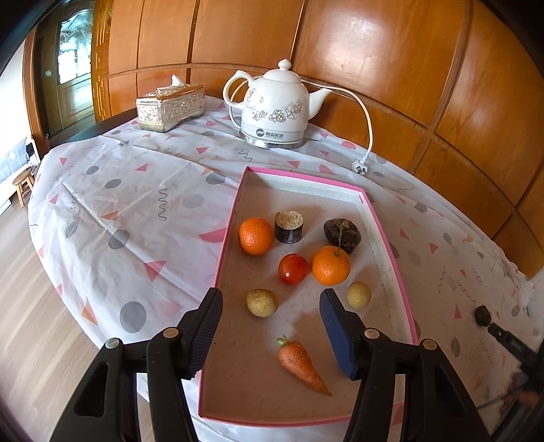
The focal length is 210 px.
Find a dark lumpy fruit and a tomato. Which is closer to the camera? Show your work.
Dark lumpy fruit: pixel (341, 231), depth: about 23.0 cm
Tomato: pixel (293, 268), depth: about 19.0 cm
Depths: 19.0 < 23.0
Closer to the camera: tomato
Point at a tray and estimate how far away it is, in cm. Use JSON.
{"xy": [374, 258], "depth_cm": 24.6}
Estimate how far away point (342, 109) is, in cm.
42.6
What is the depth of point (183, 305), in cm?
17.1
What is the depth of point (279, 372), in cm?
14.5
